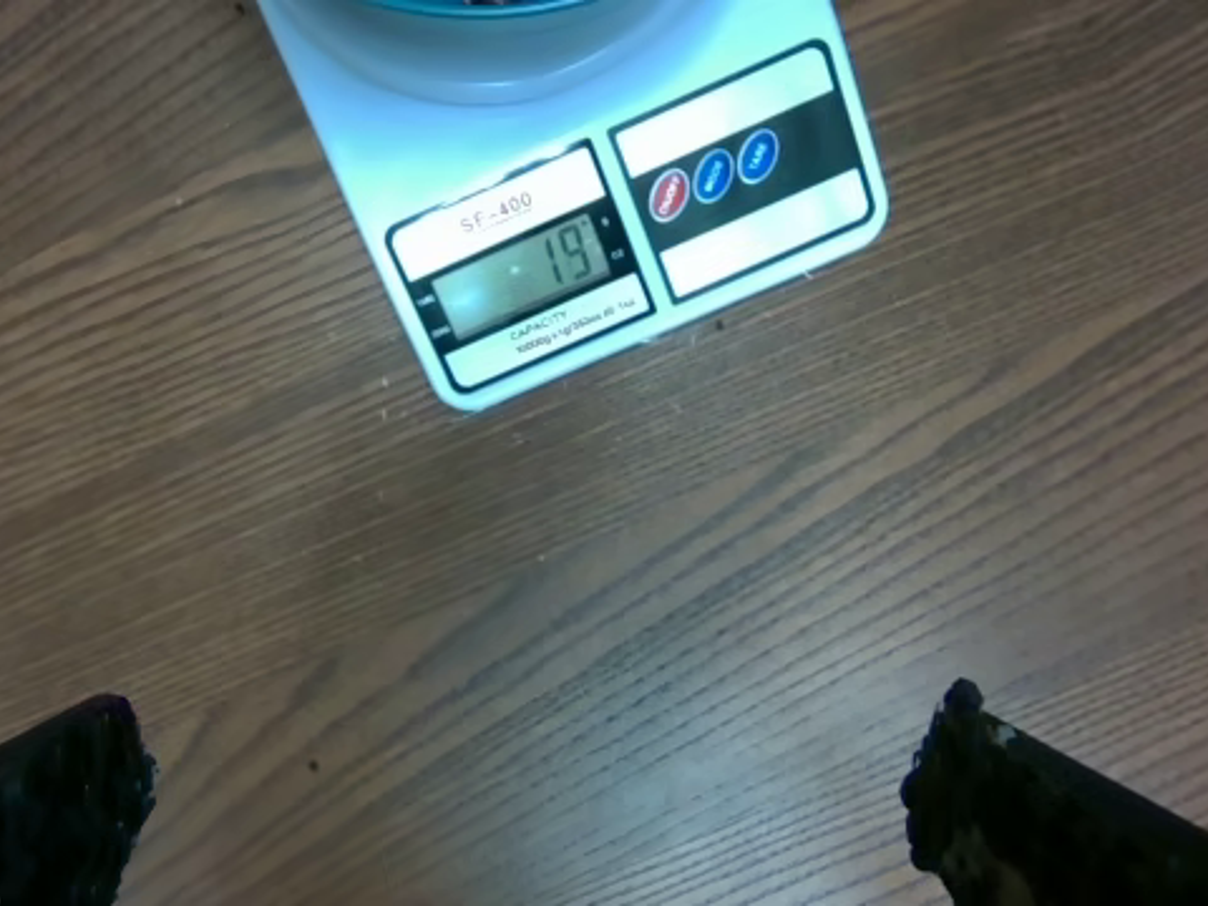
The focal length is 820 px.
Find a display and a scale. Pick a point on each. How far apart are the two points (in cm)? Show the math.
Display: at (552, 262), depth ≈ 25.2 cm
Scale: at (602, 154), depth ≈ 24.4 cm
Gap in the image plane ≈ 3.4 cm
Depth gap = 25.2 − 24.4 = 0.8 cm
Straight-line distance = √(gap in the image plane² + depth gap²) = √(3.4² + 0.8²) = 3.5 cm
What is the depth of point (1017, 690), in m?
0.296
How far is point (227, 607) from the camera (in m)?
0.290
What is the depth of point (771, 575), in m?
0.288
